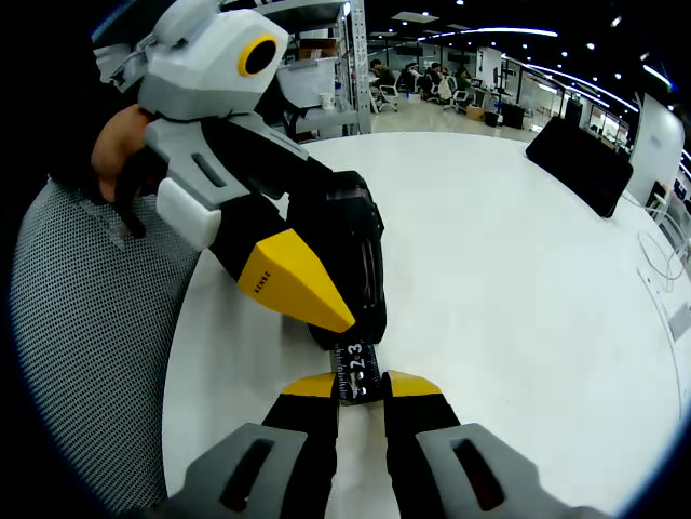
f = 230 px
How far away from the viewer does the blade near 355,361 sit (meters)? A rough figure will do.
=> 0.12
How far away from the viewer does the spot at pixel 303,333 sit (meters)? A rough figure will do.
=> 0.14
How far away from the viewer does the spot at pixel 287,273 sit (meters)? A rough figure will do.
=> 0.08
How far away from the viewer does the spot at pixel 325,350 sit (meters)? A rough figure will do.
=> 0.13
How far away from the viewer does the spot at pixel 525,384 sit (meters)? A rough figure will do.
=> 0.10
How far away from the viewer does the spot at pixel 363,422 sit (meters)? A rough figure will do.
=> 0.10
